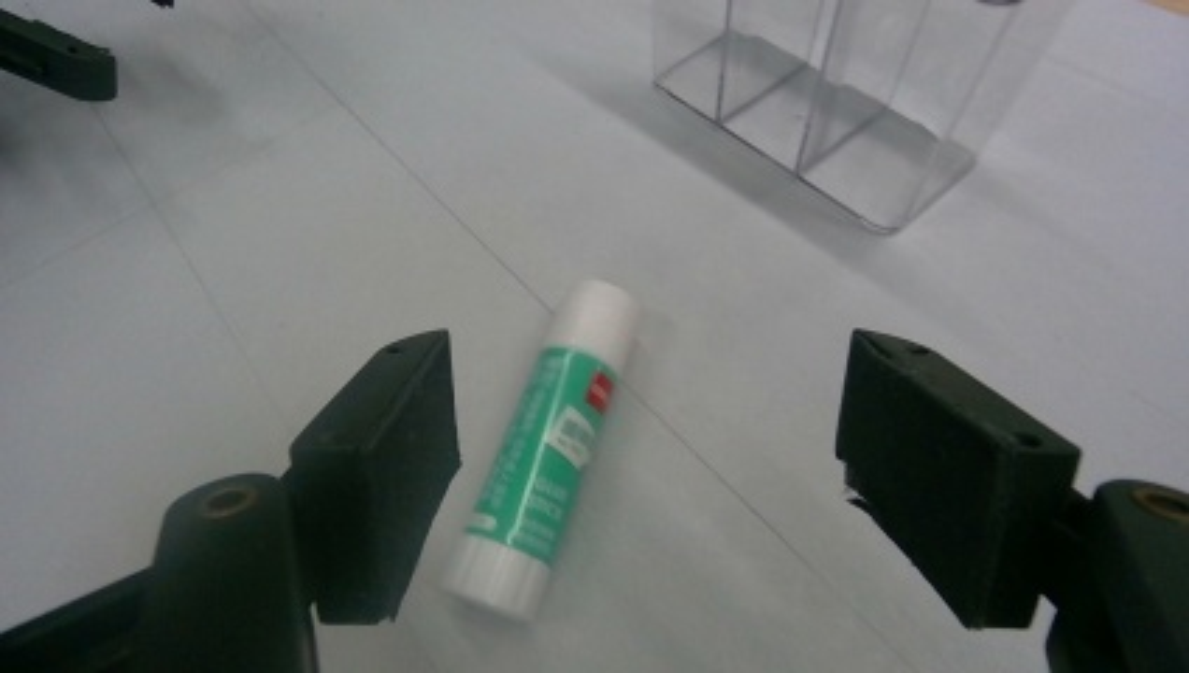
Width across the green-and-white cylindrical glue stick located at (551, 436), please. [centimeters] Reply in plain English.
Side to side, the width of the green-and-white cylindrical glue stick located at (551, 436) is about 2.4 cm.
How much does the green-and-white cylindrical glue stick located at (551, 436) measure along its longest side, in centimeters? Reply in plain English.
The real-world length of the green-and-white cylindrical glue stick located at (551, 436) comes to approximately 9.6 cm.
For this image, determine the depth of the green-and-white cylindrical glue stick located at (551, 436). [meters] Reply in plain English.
Along the camera's viewing axis, the green-and-white cylindrical glue stick located at (551, 436) is 0.163 m out.
